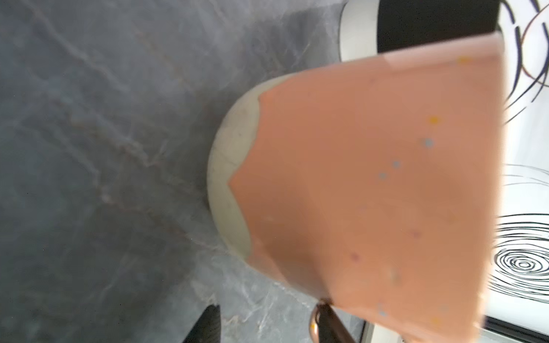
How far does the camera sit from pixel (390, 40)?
18.8 centimeters
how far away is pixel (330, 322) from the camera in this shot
8.1 centimeters
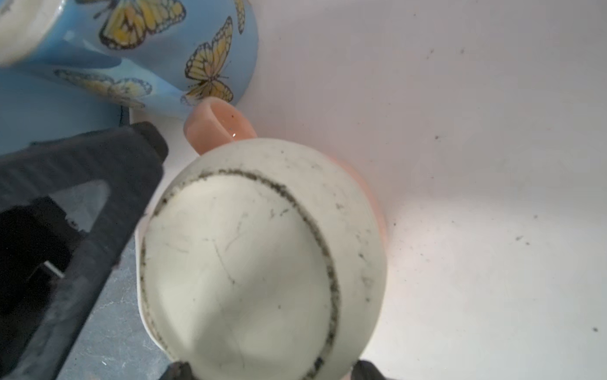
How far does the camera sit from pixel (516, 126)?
14.5 centimeters
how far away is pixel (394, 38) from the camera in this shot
15.7 centimeters
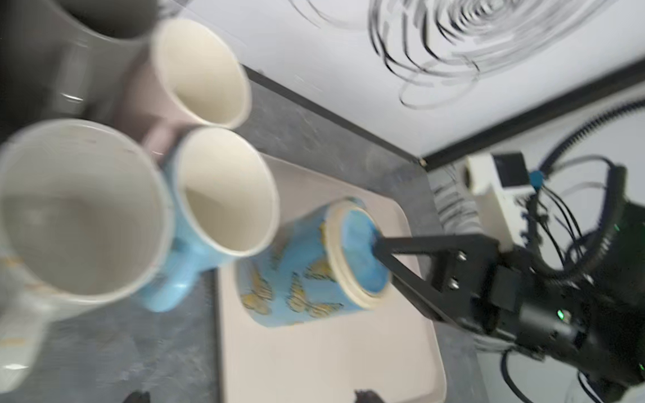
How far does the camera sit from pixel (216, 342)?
31.0 centimeters
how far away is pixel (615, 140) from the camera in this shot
70.6 centimeters
